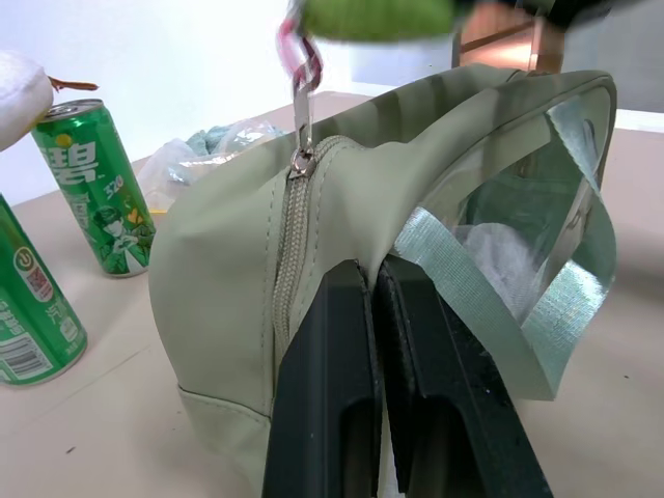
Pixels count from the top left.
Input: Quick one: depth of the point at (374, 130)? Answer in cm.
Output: Approx. 17.3 cm
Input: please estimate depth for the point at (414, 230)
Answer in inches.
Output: Approx. 4.2 in
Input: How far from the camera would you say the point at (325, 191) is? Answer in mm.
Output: Approx. 110 mm
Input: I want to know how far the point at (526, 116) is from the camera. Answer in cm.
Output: Approx. 14.3 cm
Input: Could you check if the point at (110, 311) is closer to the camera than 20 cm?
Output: Nope
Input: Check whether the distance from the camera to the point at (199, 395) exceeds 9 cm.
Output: Yep
